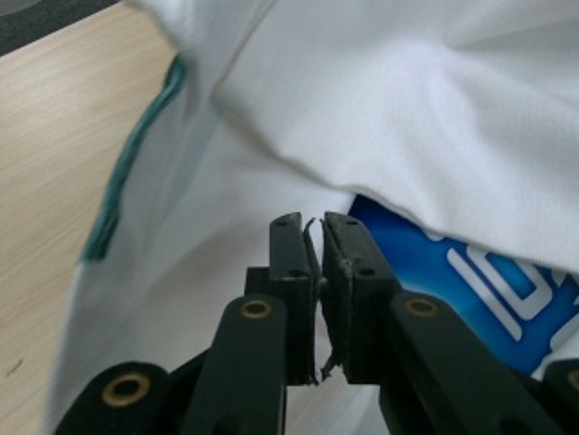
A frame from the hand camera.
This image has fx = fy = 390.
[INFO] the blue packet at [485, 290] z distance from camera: 14.3 centimetres.
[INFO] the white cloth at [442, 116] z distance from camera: 16.3 centimetres.
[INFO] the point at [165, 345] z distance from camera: 17.7 centimetres.
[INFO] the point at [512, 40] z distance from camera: 16.6 centimetres.
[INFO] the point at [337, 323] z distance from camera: 8.1 centimetres.
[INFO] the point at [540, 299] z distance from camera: 14.0 centimetres.
